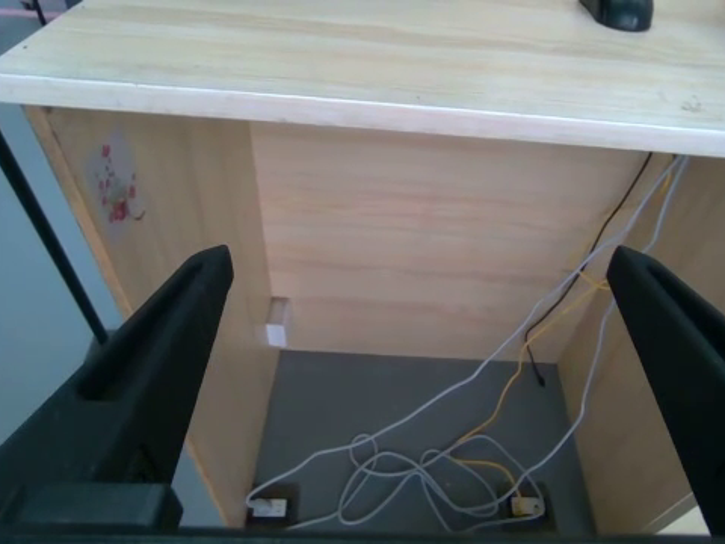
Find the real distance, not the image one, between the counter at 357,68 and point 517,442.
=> About 103.2 cm.
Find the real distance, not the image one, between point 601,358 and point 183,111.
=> About 100.3 cm.
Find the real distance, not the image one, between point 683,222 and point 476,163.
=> About 35.7 cm.
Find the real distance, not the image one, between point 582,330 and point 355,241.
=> About 57.3 cm.
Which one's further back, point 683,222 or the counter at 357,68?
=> Point 683,222.
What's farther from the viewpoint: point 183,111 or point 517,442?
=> Point 517,442.
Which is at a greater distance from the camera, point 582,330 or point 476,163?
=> Point 582,330.
